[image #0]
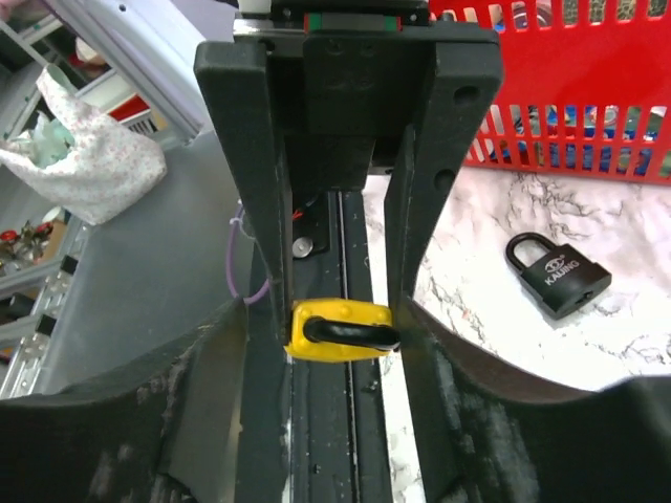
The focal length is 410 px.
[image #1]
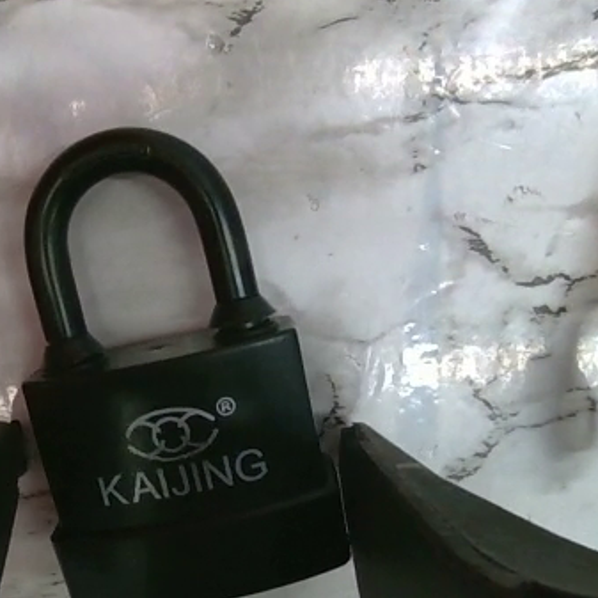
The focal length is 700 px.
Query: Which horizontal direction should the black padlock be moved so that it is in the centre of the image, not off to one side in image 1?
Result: right
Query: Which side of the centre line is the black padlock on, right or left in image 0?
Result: right
